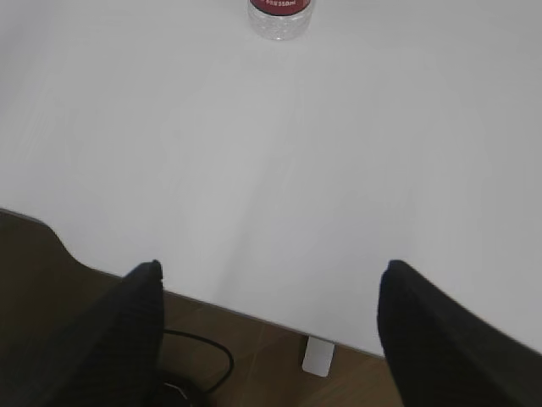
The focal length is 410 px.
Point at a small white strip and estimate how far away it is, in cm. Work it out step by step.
Pixel: (319, 355)
Endpoints: (304, 353), (331, 360)
Size in pixels = sqrt((331 - 304)**2 + (360 - 353)**2) = 28 px
Real size ~ 6.8 cm
Depth = focal length * real size / size in pixels = 410 * 6.8 / 28 = 99.6 cm
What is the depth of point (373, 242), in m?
0.34
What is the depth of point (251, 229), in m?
0.34
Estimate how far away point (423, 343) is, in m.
0.09
